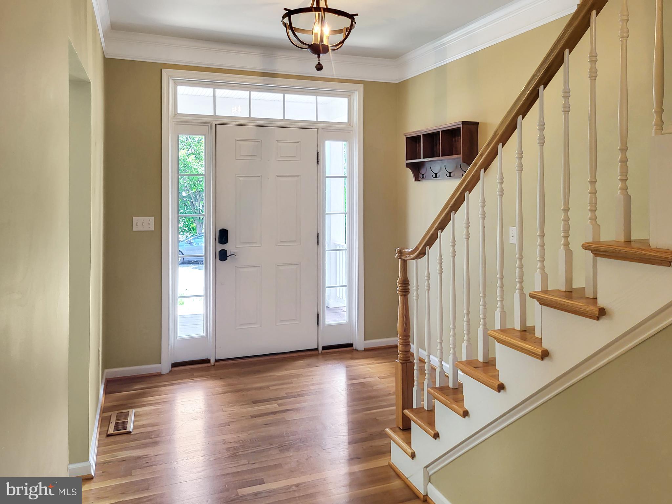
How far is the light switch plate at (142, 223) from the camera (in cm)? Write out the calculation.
Opposite edges: (132, 224), (154, 224)
True span ≈ 17.8 cm
Span in the image = 154 - 132 = 22 px
Focal length ≈ 500 px
Distance from the camera = focal length · true span / span in the image = 500 · 17.8 / 22 = 404.5 cm
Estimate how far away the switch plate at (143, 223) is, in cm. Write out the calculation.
Opposite edges: (132, 223), (154, 223)
True span ≈ 17.8 cm
Span in the image = 154 - 132 = 22 px
Distance from the camera = focal length · true span / span in the image = 500 · 17.8 / 22 = 404.5 cm
